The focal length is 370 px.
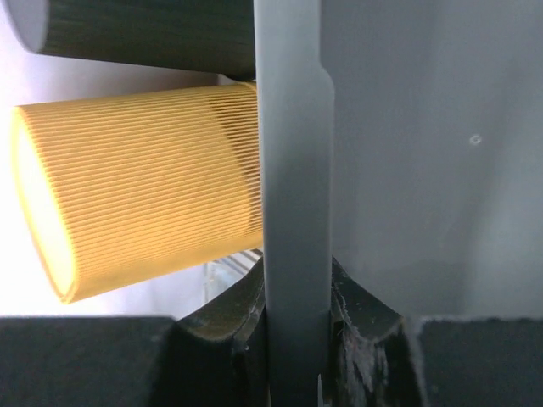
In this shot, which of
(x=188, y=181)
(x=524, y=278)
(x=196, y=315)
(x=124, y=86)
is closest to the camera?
(x=196, y=315)

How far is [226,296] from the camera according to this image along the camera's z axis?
0.092 m

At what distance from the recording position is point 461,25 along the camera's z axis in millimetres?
188

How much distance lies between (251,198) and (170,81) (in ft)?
0.859

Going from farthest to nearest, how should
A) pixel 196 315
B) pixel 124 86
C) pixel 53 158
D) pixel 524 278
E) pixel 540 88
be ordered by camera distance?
1. pixel 124 86
2. pixel 53 158
3. pixel 524 278
4. pixel 540 88
5. pixel 196 315

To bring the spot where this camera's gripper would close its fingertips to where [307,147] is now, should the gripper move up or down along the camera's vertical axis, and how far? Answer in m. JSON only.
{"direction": "up", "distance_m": 0.032}

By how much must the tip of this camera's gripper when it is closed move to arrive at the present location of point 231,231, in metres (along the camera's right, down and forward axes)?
(-0.059, 0.014, 0.297)

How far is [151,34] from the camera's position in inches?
15.95

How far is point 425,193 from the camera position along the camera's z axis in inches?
9.22

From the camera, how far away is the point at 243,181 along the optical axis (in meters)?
0.446

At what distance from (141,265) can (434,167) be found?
0.313 m

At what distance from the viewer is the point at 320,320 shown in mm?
87

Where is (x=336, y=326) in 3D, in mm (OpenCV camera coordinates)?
(12, 23, 68)

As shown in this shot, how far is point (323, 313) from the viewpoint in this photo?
0.261ft

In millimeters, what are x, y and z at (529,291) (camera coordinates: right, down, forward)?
(189, 65, 253)

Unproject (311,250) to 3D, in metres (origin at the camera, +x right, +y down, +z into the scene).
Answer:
(0.009, 0.011, 0.082)

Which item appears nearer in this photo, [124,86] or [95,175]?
[95,175]

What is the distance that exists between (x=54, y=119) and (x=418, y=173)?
1.128ft

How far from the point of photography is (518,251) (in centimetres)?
24.4

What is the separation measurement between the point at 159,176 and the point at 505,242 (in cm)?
32.7

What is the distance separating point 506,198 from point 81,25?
1.296ft

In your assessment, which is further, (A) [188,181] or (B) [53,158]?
(A) [188,181]

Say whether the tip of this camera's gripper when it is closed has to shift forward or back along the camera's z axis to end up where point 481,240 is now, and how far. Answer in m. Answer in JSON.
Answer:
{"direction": "forward", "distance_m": 0.096}

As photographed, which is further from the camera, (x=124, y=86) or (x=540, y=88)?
(x=124, y=86)

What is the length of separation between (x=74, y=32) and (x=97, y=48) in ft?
0.101

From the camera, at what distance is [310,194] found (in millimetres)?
78

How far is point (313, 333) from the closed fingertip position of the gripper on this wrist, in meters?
0.062
